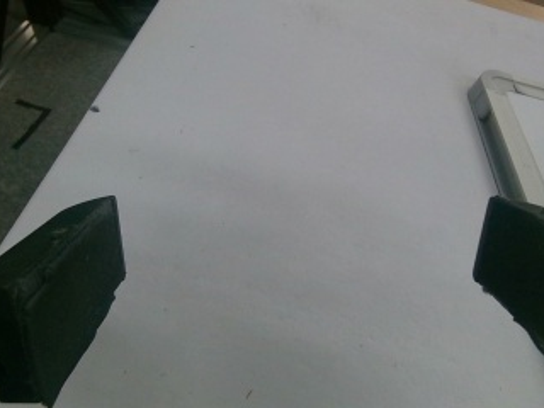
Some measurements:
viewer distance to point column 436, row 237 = 0.171 m.
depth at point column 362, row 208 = 0.170 m.
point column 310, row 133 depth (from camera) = 0.189 m.
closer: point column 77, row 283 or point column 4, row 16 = Point column 77, row 283.
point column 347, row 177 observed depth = 0.178 m.
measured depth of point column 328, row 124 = 0.197 m.
